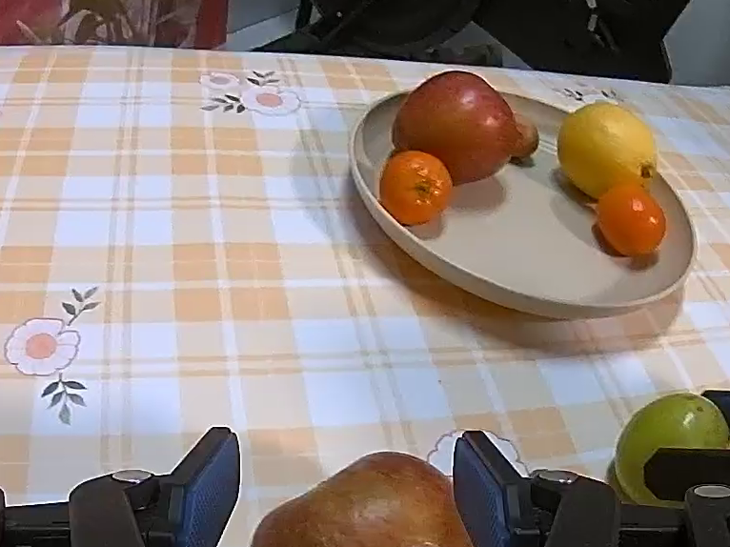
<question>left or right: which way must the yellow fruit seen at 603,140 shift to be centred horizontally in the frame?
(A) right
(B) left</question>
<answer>B</answer>
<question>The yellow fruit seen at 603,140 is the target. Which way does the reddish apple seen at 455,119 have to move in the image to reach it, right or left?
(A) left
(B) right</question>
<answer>B</answer>
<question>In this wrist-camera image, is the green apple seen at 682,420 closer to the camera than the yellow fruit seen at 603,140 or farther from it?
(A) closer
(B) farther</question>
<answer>A</answer>
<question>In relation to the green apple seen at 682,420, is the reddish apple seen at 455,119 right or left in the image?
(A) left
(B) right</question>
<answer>A</answer>
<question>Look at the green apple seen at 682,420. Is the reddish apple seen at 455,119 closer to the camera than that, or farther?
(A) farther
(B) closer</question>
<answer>A</answer>
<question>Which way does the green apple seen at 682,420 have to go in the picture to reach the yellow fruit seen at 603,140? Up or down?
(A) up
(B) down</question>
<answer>A</answer>
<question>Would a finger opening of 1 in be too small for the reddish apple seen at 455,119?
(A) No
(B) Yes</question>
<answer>B</answer>
